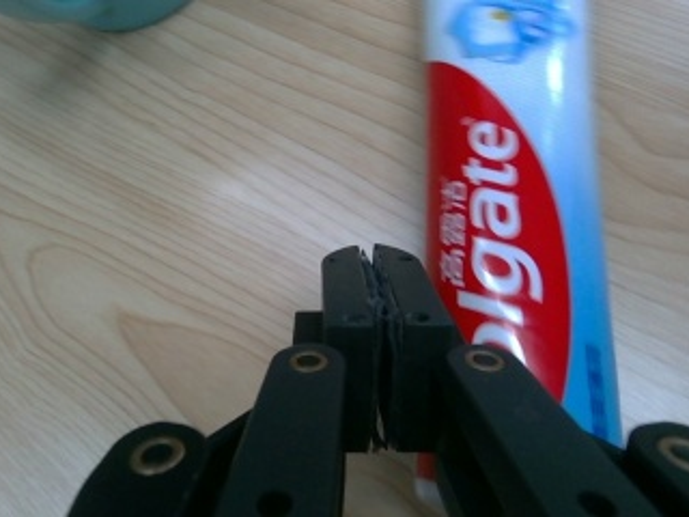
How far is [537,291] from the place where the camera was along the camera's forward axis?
0.107m

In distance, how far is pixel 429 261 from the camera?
0.102m

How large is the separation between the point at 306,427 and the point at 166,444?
0.017 m

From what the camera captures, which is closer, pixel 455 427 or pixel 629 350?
pixel 455 427

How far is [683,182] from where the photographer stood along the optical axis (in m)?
0.131

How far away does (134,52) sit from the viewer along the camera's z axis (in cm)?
17.5

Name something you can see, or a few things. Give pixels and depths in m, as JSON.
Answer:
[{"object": "tube", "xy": [507, 216], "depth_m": 0.112}]

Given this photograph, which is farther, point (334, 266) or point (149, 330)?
point (149, 330)

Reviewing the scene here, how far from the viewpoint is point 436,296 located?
0.274 ft

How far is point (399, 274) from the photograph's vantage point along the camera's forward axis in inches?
3.55

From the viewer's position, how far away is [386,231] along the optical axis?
136 mm

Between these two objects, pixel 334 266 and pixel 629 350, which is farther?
pixel 629 350

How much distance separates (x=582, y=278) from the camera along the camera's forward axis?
4.32 inches

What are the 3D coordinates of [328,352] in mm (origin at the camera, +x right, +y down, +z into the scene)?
(-3, 14, 72)

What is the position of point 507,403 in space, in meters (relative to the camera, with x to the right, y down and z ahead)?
(0.021, 0.019, 0.062)

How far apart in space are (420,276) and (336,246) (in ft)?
0.164

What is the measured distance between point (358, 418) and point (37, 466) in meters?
0.105
